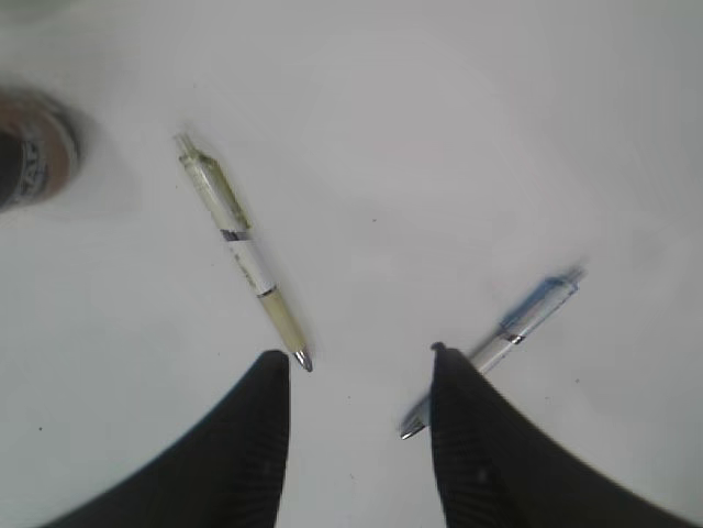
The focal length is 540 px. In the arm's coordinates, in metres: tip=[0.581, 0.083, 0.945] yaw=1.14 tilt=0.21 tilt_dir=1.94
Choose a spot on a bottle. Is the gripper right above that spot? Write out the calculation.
Bottle: pixel (37, 134)
Spot straight below the gripper: (310, 229)
Error right in the image ~ -0.114 m
Error up in the image ~ 0.052 m
Image right, in the arm's axes = (cos(yaw), sin(yaw)) = (cos(1.14), sin(1.14)) = (0.418, 0.909)
Image up, in the arm's axes = (-sin(yaw), cos(yaw)) = (-0.909, 0.418)
Move = error right * image right + error up * image up = -0.114 * (0.418, 0.909) + 0.052 * (-0.909, 0.418) = (-0.095, -0.082) m
Goal = tip + move = (0.581, 0.083) + (-0.095, -0.082) = (0.486, 0.001) m
Length of the move = sqrt((-0.095)**2 + (-0.082)**2) = 0.125 m
Lined up (within 0.02 m)? 0.125 >= 0.02, so no
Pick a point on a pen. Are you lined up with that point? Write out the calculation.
Pen: pixel (209, 178)
Spot straight below the gripper: (310, 229)
Error right in the image ~ -0.052 m
Error up in the image ~ 0.030 m
Image right, in the arm's axes = (cos(yaw), sin(yaw)) = (cos(1.14), sin(1.14)) = (0.418, 0.909)
Image up, in the arm's axes = (-sin(yaw), cos(yaw)) = (-0.909, 0.418)
Move = error right * image right + error up * image up = -0.052 * (0.418, 0.909) + 0.030 * (-0.909, 0.418) = (-0.049, -0.035) m
Goal = tip + move = (0.581, 0.083) + (-0.049, -0.035) = (0.532, 0.048) m
Length of the move = sqrt((-0.049)**2 + (-0.035)**2) = 0.060 m
Lined up (within 0.02 m)? 0.060 >= 0.02, so no
